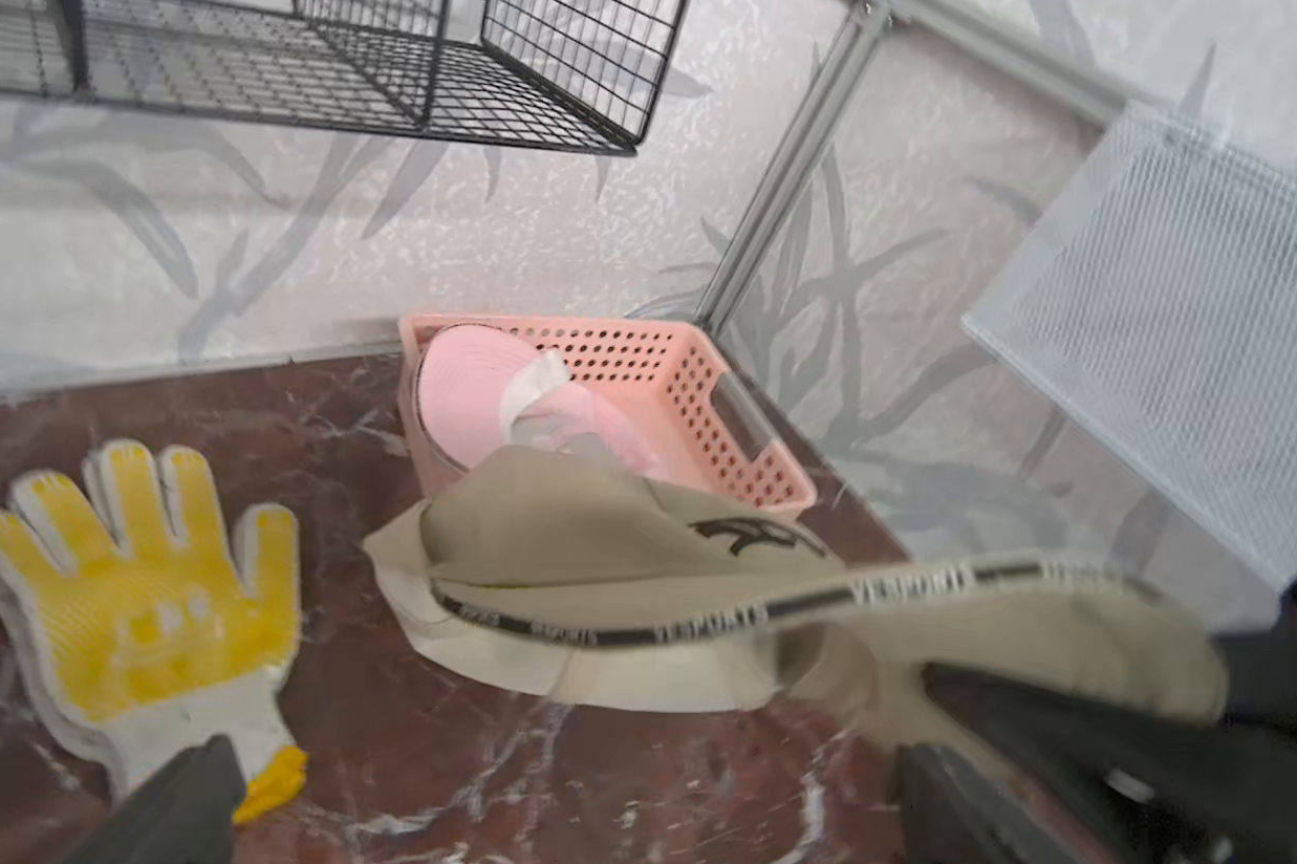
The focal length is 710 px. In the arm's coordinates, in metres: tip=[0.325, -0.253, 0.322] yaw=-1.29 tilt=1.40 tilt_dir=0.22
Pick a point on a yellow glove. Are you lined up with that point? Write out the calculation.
Yellow glove: at (149, 595)
Spot straight below the gripper: below the picture
Error right in the picture ~ -0.139 m
Error up in the picture ~ 0.203 m
Picture right, in the arm's axes = (cos(yaw), sin(yaw)) = (cos(-1.29), sin(-1.29)) = (0.277, -0.961)
Picture up, in the arm's axes = (-sin(yaw), cos(yaw)) = (0.961, 0.277)
Move = error right * picture right + error up * picture up = -0.139 * (0.277, -0.961) + 0.203 * (0.961, 0.277) = (0.157, 0.190) m
Target = tip + move = (0.325, -0.253) + (0.157, 0.190) = (0.482, -0.063) m
Distance to move = sqrt(0.157**2 + 0.190**2) = 0.246 m
Lined up (within 0.02 m)? 0.246 >= 0.02, so no
